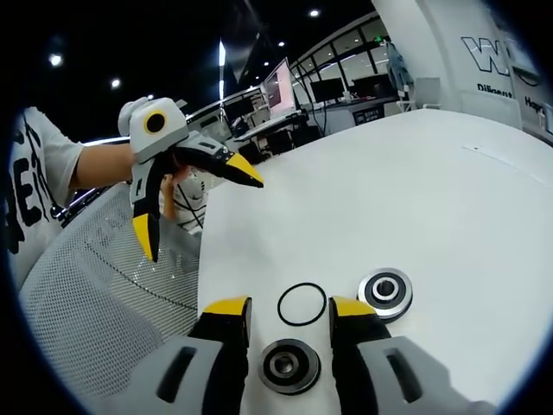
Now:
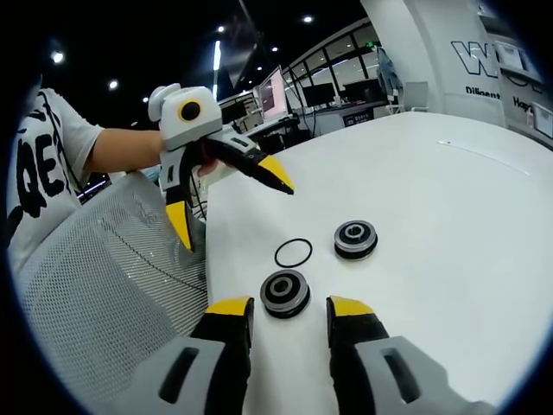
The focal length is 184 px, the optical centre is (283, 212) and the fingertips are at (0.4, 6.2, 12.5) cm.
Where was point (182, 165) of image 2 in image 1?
[150, 177]
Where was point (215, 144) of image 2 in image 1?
[184, 151]
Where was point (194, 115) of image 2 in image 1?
[160, 126]
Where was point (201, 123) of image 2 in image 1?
[167, 133]
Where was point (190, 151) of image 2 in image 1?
[159, 162]
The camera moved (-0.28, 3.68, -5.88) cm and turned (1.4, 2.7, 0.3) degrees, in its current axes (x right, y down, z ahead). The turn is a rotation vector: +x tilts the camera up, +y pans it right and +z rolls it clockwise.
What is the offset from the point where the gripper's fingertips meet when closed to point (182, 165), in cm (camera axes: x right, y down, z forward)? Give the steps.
Match in image 1: (150, 177)
Lens distortion: too large to triangulate
Depth: about 17.7 cm
Right of the camera: about -11.2 cm
Down from the camera: about -5.2 cm
Offset = (right, down, depth) - fingertips = (-11.2, -5.2, 17.7) - (0.4, 6.2, 12.5) = (-11.6, -11.4, 5.2) cm
Between the fingers? no
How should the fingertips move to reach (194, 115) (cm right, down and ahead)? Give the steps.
Match in image 1: (160, 126)
Lens distortion: too large to triangulate
Depth: about 16.3 cm
Right of the camera: about -9.7 cm
Down from the camera: about -10.6 cm
Offset = (right, down, depth) - fingertips = (-9.7, -10.6, 16.3) - (0.4, 6.2, 12.5) = (-10.1, -16.8, 3.8) cm
Between the fingers? no
